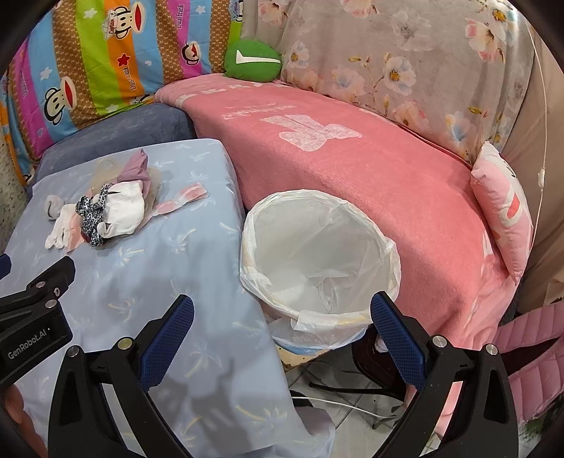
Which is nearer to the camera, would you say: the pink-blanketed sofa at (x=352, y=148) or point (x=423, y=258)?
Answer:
Point (x=423, y=258).
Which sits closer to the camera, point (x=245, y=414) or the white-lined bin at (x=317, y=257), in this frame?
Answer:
Point (x=245, y=414).
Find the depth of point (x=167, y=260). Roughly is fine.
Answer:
280 mm.
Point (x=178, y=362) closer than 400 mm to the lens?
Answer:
Yes.
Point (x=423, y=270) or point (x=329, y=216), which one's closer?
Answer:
Point (x=423, y=270).
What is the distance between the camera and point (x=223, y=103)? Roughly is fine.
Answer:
656 mm.
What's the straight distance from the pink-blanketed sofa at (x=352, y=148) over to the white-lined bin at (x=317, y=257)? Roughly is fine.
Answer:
294 mm.
